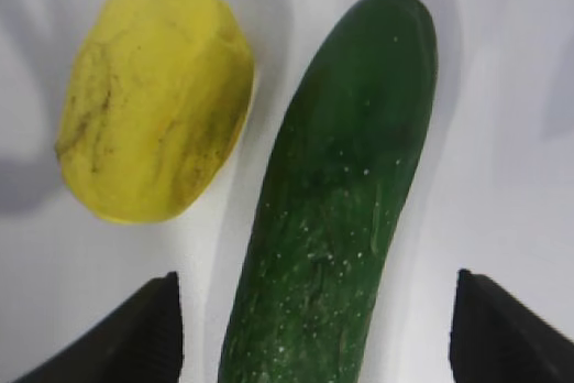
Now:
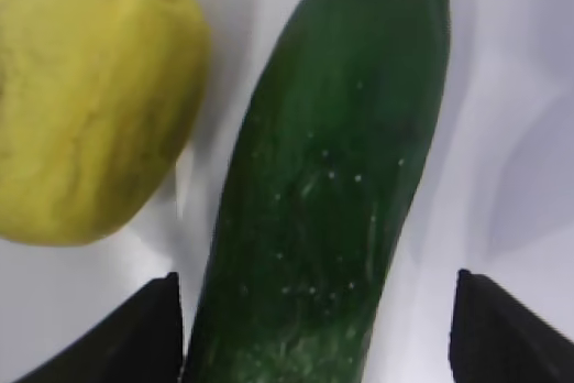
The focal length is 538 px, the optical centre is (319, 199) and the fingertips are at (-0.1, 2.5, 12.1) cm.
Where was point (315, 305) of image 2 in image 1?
[332, 268]
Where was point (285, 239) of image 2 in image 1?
[310, 217]
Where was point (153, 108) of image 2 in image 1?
[213, 120]
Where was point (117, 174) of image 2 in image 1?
[186, 168]
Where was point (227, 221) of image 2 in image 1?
[266, 204]
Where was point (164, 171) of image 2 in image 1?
[217, 170]
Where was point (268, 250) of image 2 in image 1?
[298, 225]
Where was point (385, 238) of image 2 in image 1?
[386, 219]
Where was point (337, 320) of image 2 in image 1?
[348, 282]
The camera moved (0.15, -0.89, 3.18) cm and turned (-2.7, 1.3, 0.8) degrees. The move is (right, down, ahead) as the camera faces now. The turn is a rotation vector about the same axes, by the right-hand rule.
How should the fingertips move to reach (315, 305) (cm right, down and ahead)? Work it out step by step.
Same point in image 1: (332, 268)
Lens distortion: small
With the camera's turn undone = (332, 268) rotated by (2.7, -1.3, -0.8) degrees = (321, 242)
Shift in y = 242 - 305 = -63 px
Pixels from centre = 242 - 199 = 43 px
Depth = (focal length * move down - pixels from centre * move ahead) / shift = (538 * (-0.89) - 43 * 3.18) / (-63) = (-478.82 - 136.74) / (-63) = -615.56 / (-63) = 9.8 cm
Right of the camera = (x - centre x) * depth / focal length = (315 - 319) * 9.8 / 538 = -0.1 cm
Down from the camera = (y - centre y) * depth / focal length = (305 - 199) * 9.8 / 538 = 1.9 cm
Offset = (right, down, depth) - fingertips = (-0.1, 1.9, 9.8) - (-0.1, 2.5, 12.1) = (0.0, -0.6, -2.3) cm
Would closing now pinch that exact spot? maybe
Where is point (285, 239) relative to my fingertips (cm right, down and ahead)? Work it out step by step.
Same point in image 1: (310, 217)
Lens distortion: small
With the camera's turn undone = (310, 217) rotated by (2.7, -1.3, -0.8) degrees = (298, 192)
Shift in y = 192 - 239 = -47 px
Pixels from centre = 192 - 199 = -7 px
Depth = (focal length * move down - pixels from centre * move ahead) / shift = (538 * (-0.89) - (-7) * 3.18) / (-47) = (-478.82 - (-22.26)) / (-47) = -456.56 / (-47) = 9.7 cm
Right of the camera = (x - centre x) * depth / focal length = (285 - 319) * 9.7 / 538 = -0.6 cm
Down from the camera = (y - centre y) * depth / focal length = (239 - 199) * 9.7 / 538 = 0.7 cm
Offset = (right, down, depth) - fingertips = (-0.6, 0.7, 9.7) - (-0.1, 2.5, 12.1) = (-0.5, -1.8, -2.4) cm
Would closing now pinch that exact spot? no
